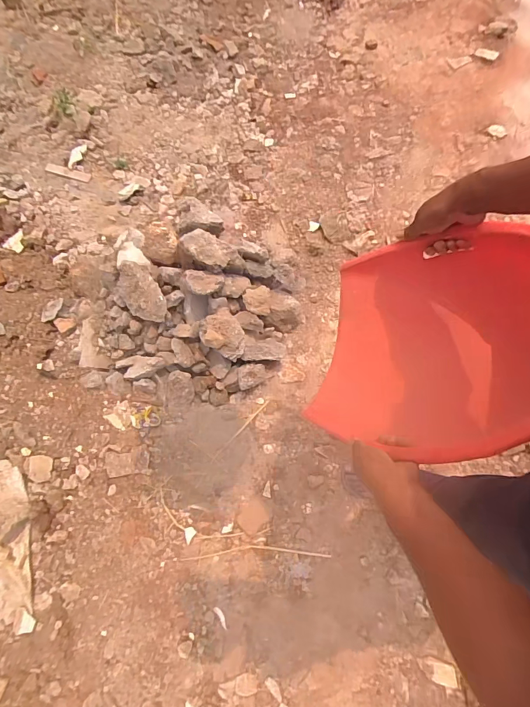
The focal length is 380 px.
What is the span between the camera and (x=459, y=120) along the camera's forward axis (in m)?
1.818

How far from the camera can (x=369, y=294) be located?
0.800m

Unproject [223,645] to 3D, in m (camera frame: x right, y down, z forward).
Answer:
(-0.127, 0.886, 1.162)

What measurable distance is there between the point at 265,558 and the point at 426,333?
916 mm

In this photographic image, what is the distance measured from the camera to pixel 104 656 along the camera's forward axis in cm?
119.1

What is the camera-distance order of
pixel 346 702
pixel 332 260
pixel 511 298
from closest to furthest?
pixel 511 298 → pixel 346 702 → pixel 332 260

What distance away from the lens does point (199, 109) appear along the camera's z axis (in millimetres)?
1904

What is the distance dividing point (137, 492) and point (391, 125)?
6.471 ft

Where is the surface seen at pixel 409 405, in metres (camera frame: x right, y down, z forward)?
(0.270, 0.098, 0.717)

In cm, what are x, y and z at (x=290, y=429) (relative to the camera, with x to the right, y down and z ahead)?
(9.2, 27.0, 135.7)

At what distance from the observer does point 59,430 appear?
1.385m

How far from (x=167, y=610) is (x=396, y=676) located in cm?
70.8

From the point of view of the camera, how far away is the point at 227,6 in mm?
2135

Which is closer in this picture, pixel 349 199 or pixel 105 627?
pixel 105 627

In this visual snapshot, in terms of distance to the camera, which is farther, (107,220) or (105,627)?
(107,220)

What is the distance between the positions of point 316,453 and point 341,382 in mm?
621

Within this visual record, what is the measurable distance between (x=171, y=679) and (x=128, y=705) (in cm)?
14.6

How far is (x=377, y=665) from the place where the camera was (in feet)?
3.690

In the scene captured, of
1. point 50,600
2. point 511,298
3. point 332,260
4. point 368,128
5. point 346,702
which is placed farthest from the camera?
point 368,128

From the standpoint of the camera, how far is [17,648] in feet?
3.925

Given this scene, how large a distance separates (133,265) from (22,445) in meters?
1.098

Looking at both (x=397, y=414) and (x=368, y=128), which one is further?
(x=368, y=128)

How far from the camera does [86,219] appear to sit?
5.518 feet
